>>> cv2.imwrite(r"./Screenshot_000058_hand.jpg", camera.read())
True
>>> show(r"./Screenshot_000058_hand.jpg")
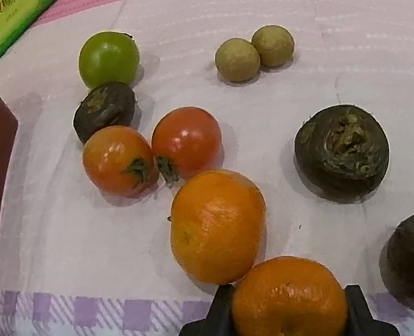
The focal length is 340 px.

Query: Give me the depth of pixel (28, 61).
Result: 25.6 cm
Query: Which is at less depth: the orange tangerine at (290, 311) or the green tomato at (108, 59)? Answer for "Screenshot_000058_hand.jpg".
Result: The orange tangerine
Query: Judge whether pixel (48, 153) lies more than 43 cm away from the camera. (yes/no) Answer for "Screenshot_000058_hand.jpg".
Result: No
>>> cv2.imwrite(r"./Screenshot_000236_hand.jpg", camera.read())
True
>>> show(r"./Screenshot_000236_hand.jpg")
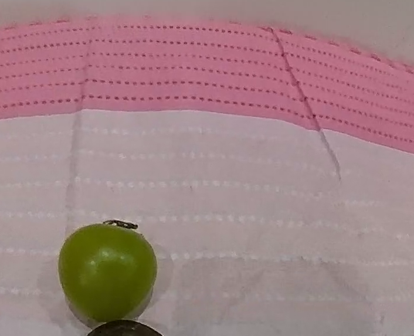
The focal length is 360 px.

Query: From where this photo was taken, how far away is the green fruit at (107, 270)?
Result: 11.7 cm
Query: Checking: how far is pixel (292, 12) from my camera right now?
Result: 32.8 cm
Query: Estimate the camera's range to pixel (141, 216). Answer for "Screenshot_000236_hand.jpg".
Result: 16.9 cm
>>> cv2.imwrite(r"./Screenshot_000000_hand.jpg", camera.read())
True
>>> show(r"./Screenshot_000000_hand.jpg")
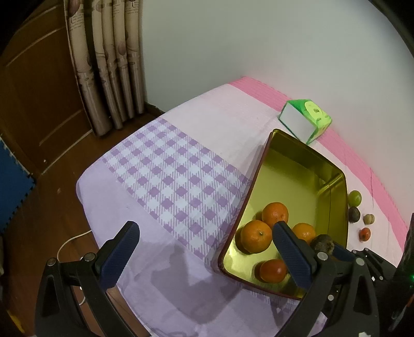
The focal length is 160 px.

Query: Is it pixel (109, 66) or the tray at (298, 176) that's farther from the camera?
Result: Pixel (109, 66)
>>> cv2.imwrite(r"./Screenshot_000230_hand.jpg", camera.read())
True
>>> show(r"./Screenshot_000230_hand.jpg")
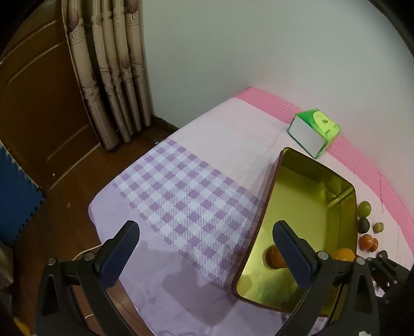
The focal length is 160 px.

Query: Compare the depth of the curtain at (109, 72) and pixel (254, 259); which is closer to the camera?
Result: Pixel (254, 259)
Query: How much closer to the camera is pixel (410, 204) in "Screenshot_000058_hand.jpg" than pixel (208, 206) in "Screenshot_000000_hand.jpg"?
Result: 8.2 cm
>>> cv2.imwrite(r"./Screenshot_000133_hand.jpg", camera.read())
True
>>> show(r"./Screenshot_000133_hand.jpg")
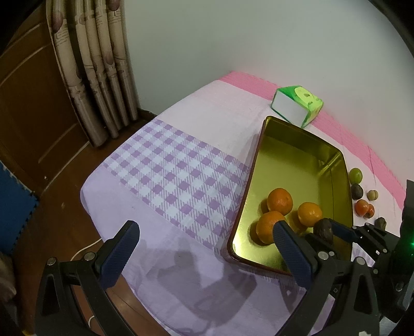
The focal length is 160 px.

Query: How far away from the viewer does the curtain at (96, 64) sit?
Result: 52.6 cm
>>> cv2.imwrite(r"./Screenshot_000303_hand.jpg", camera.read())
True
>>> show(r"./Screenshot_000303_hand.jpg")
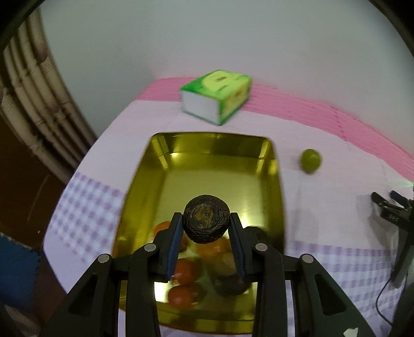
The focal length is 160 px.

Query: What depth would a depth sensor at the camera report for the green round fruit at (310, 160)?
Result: 20.9 cm
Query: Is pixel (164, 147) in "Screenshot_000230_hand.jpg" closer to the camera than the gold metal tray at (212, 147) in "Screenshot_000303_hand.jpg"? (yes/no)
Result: No
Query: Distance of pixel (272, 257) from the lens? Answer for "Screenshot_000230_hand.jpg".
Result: 17.9 cm
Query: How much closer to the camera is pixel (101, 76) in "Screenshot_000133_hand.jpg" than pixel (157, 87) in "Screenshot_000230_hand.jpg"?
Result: 22.4 cm
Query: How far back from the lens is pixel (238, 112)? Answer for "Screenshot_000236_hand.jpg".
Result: 23.6 cm
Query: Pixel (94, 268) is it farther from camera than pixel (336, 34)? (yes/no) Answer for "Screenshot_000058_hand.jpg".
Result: No
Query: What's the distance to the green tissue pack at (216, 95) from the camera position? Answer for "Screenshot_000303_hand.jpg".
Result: 24.8 cm
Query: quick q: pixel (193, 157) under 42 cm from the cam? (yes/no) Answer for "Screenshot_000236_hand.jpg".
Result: Yes
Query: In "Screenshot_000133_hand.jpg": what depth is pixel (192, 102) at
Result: 33.5 cm
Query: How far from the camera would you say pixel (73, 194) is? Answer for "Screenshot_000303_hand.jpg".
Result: 23.2 cm
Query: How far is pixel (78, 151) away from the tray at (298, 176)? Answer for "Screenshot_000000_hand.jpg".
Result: 119.7 cm
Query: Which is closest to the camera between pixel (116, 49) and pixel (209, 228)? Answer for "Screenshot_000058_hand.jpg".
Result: Pixel (209, 228)
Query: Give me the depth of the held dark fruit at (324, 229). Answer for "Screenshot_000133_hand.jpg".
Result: 14.6 cm
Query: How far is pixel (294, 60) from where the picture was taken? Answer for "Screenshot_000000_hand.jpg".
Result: 34.2 cm
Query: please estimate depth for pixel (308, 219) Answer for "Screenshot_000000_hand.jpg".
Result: 21.6 cm
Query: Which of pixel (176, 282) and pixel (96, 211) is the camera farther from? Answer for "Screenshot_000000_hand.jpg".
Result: Pixel (96, 211)
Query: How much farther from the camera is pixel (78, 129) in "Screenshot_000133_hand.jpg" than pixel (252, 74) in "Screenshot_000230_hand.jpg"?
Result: 32.7 cm
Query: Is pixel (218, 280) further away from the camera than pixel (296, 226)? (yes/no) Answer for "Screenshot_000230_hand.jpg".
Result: No
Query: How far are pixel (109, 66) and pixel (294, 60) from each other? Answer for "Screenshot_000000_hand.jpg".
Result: 86.1 cm
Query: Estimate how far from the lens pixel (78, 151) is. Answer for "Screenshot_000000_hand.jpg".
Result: 82.7 cm
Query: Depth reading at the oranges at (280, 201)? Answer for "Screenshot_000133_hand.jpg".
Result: 18.5 cm
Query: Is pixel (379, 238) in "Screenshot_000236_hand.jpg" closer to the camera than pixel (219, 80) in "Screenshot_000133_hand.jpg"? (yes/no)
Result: Yes
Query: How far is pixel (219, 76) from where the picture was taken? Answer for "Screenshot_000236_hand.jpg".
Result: 26.3 cm
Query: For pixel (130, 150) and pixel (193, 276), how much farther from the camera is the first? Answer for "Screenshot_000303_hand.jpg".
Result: 13.2 cm
